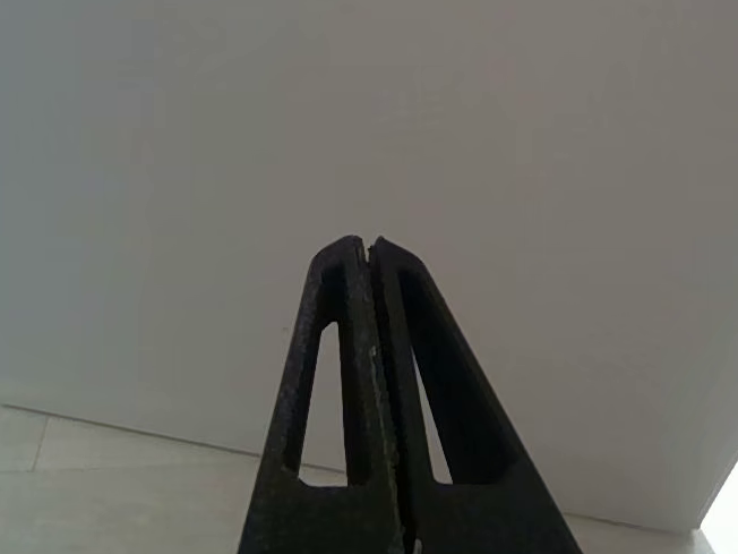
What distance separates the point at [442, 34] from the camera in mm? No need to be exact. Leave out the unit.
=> 565
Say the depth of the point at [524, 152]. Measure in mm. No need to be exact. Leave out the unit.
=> 615
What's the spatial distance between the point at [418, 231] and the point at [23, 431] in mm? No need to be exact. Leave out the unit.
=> 629
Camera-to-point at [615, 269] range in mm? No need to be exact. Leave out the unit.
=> 673
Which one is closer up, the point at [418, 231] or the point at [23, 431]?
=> point at [418, 231]
